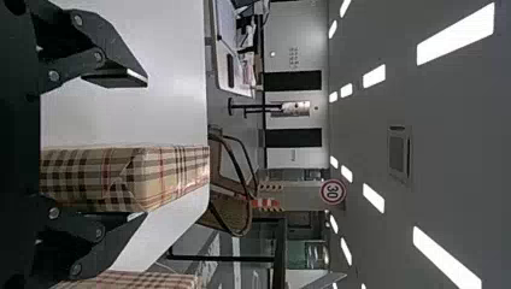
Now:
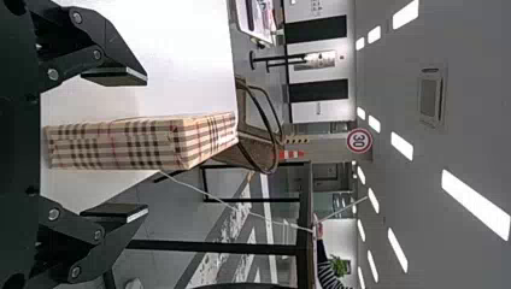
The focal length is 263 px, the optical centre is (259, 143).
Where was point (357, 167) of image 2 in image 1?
[330, 216]
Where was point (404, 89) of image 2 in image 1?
[374, 143]
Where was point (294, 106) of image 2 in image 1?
[269, 151]
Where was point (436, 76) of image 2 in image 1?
[403, 134]
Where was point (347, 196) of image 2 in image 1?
[320, 246]
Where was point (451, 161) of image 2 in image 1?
[421, 218]
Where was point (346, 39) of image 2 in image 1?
[320, 91]
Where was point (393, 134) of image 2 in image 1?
[365, 185]
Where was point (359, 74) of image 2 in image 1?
[332, 124]
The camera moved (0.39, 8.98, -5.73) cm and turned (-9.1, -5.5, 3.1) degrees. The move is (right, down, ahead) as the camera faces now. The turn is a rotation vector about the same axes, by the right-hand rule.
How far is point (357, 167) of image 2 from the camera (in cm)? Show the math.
Same point in image 1: (330, 216)
Lens distortion: small
With the camera's turn undone = (330, 216) rotated by (9.1, 5.5, -3.1) degrees = (358, 170)
Parallax in y = 170 - 167 = 3 px, too small to triangulate
Depth by eye ≈ 935.1 cm
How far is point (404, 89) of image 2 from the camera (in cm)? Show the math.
Same point in image 1: (374, 143)
Lens distortion: small
With the camera's turn undone = (374, 143) rotated by (9.1, 5.5, -3.1) degrees = (406, 92)
Parallax in y = 92 - 89 = 3 px, too small to triangulate
Depth by eye ≈ 482.6 cm
